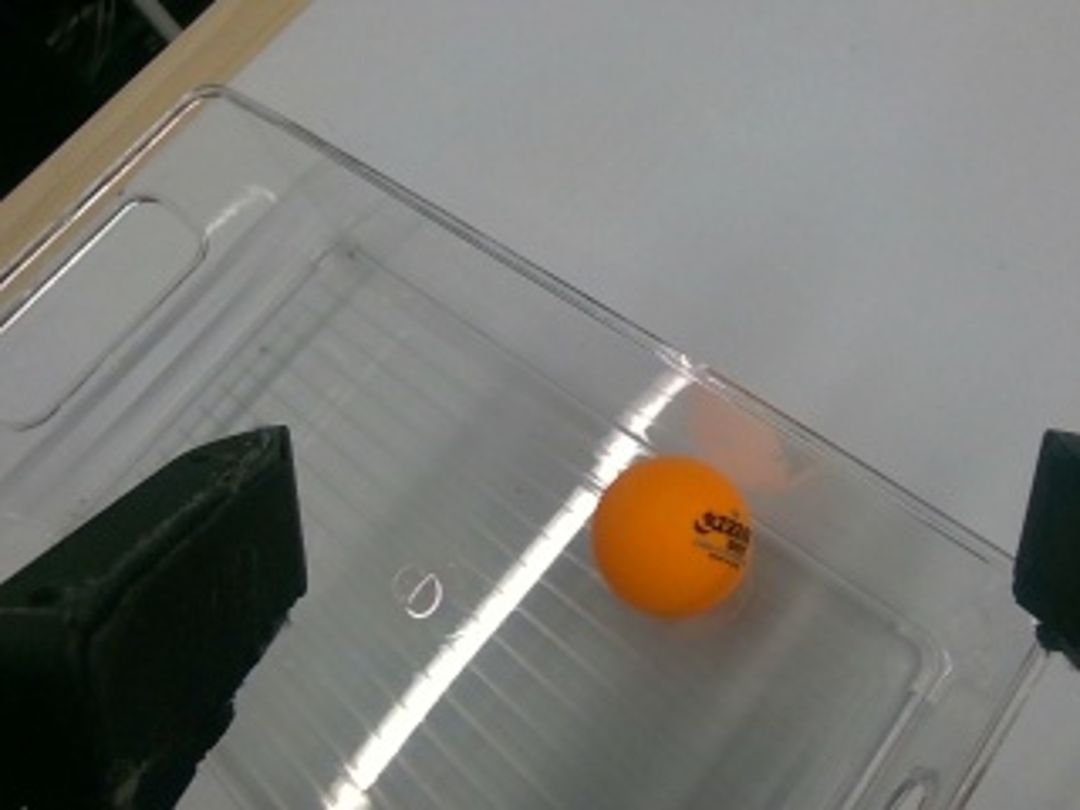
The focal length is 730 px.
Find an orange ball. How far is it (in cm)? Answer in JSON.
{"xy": [669, 514], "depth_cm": 16.9}
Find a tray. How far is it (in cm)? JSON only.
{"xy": [254, 291], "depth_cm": 28.6}
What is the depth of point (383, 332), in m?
0.263
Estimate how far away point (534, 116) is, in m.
0.290
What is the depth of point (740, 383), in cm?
22.4
